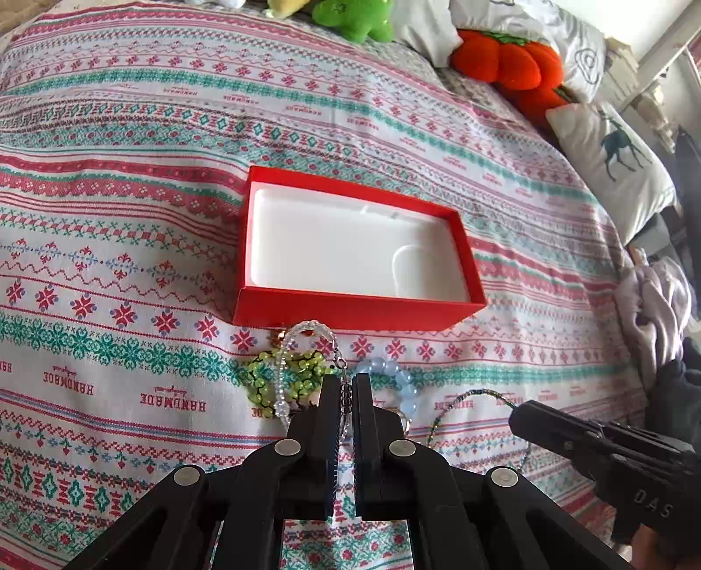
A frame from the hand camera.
<question>How wide is the red box from the gripper's point of view? Tell me briefly.</question>
<answer>0.109 m</answer>
